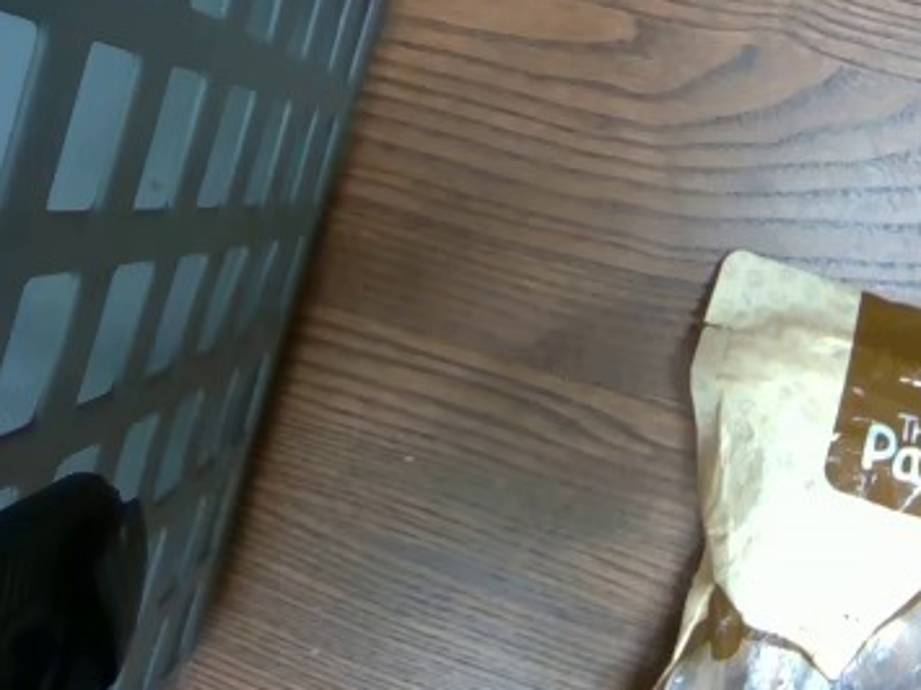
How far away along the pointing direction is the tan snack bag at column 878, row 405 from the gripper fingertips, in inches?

The tan snack bag at column 878, row 405: 4.8 inches.

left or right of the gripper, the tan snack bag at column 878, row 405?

Right, that's it.

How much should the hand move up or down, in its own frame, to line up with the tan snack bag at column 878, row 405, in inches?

It's 3.1 inches down in the gripper's frame.

